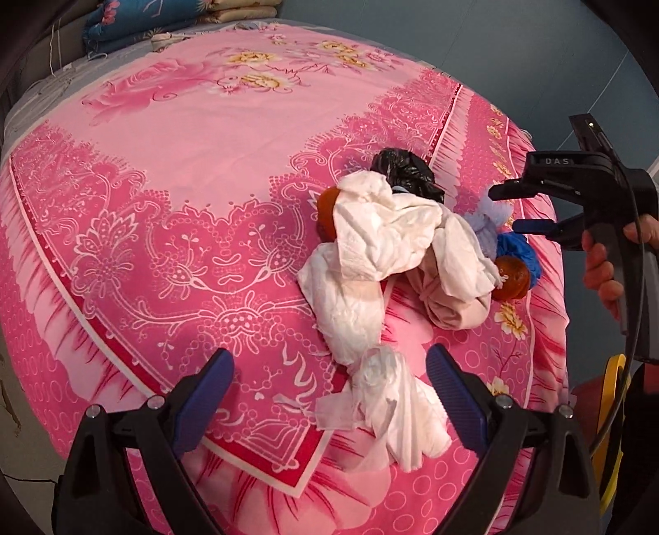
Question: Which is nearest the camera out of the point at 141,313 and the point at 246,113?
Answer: the point at 141,313

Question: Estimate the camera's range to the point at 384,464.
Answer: about 11.7 cm

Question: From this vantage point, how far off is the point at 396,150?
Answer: about 21.8 cm

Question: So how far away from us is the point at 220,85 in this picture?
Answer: about 29.1 cm

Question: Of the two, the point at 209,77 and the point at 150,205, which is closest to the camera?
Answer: the point at 150,205

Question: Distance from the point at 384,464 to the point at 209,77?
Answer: about 55.7 cm

